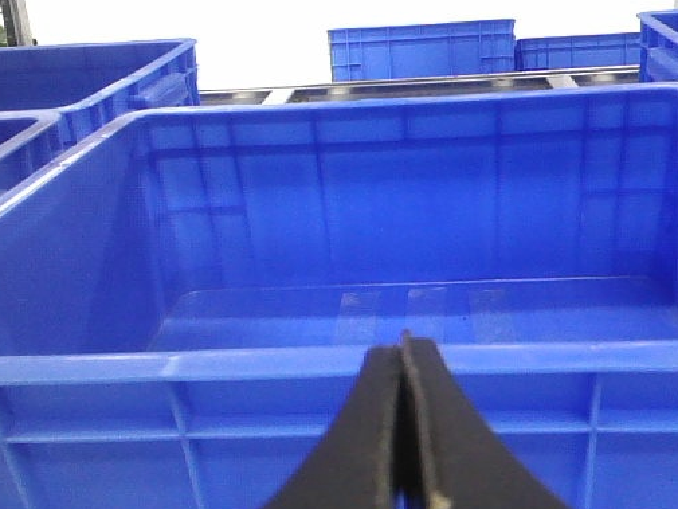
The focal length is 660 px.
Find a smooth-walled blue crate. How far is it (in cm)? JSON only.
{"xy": [469, 46], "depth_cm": 140.5}
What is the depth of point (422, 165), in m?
0.50
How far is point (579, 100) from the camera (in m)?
0.47
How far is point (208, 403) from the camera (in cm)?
22.2
